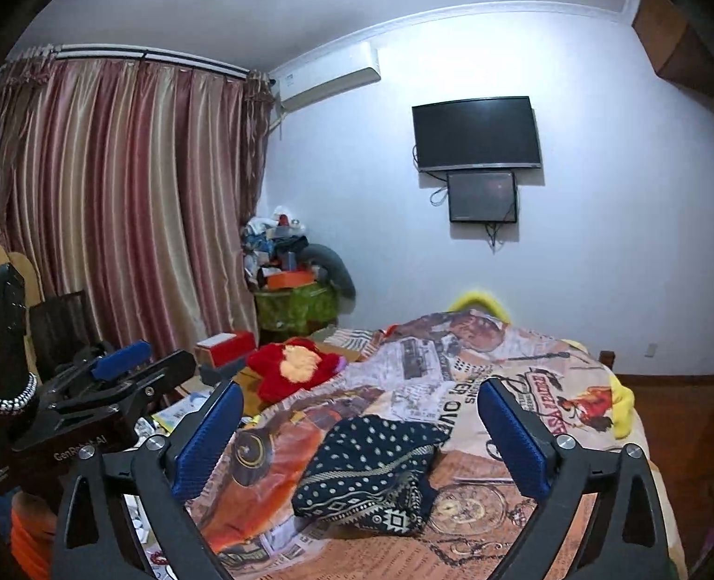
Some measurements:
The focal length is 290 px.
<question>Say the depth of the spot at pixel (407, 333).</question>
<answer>Looks like 95.4 cm.</answer>
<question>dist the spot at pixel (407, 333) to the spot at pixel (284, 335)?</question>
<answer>They're about 115.1 cm apart.</answer>
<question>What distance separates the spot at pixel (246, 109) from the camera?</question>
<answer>I'd estimate 183.0 cm.</answer>
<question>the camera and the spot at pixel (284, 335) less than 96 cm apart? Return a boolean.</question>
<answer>false</answer>
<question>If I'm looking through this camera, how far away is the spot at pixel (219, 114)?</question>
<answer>165.5 cm.</answer>
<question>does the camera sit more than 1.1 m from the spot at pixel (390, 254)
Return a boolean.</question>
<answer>true</answer>
